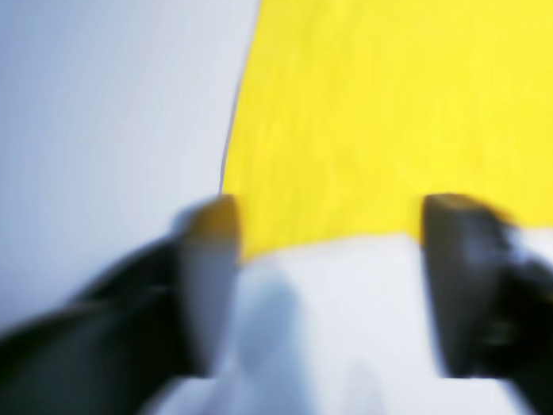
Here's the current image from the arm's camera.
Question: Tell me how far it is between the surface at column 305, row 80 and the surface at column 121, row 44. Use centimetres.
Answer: Around 13.6 centimetres.

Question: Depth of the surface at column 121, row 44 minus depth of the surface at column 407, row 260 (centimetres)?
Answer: Around 11.9 centimetres.

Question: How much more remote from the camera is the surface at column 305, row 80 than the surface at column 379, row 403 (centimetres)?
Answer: Around 8.7 centimetres.

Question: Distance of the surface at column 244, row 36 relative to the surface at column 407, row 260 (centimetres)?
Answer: Around 18.0 centimetres.

